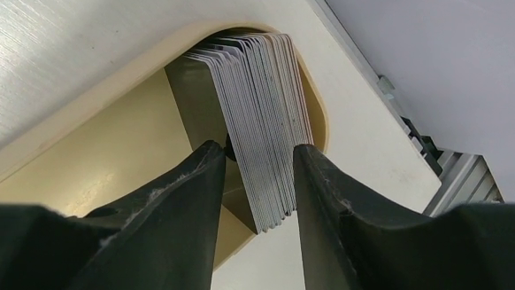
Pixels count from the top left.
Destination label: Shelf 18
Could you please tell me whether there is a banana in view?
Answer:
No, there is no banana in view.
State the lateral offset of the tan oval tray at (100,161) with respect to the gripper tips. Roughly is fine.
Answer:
Left by 8 cm.
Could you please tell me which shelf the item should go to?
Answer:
Shelf 18
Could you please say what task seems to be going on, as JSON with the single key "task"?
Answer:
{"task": "picking up or placing a stack of thin, pale layered pieces in a rounded container"}
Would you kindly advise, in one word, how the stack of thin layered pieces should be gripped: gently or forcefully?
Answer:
Gently
